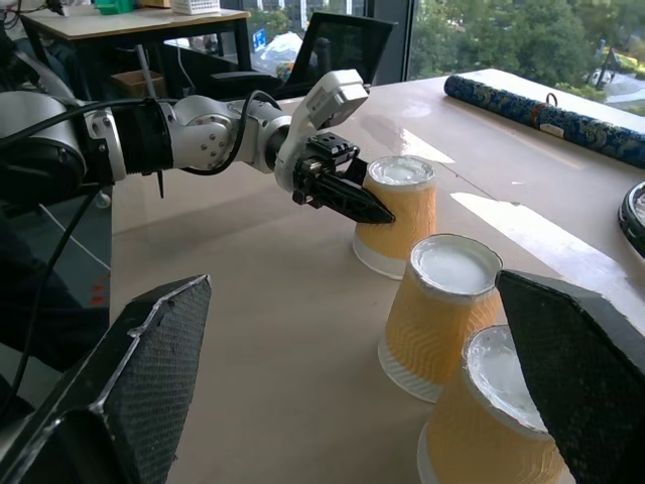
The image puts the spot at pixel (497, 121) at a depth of 610 mm.
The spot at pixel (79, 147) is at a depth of 295 mm.
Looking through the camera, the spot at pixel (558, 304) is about 76 mm away.
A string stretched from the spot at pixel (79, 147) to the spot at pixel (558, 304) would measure 325 mm.
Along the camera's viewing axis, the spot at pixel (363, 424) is 240 mm out.
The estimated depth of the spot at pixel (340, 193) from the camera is 325 mm.
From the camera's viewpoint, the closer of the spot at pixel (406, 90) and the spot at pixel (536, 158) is the spot at pixel (536, 158).
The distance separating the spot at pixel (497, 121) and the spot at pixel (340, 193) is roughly 412 mm.
